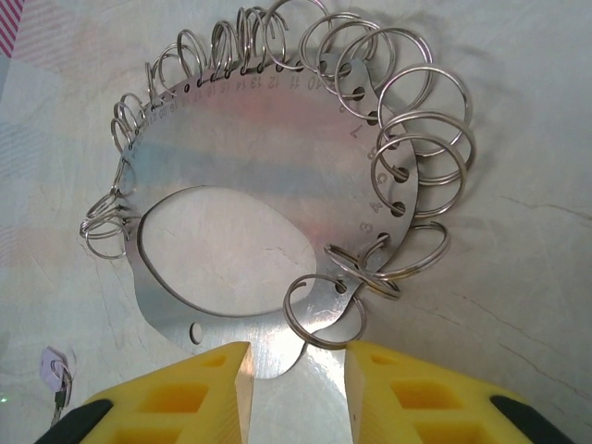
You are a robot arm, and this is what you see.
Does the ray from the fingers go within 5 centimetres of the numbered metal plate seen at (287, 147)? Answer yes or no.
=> yes
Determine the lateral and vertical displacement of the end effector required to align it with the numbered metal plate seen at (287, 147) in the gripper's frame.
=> Shift 3 millimetres to the left and 40 millimetres up.
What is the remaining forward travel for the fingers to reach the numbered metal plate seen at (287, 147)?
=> 60 millimetres more.
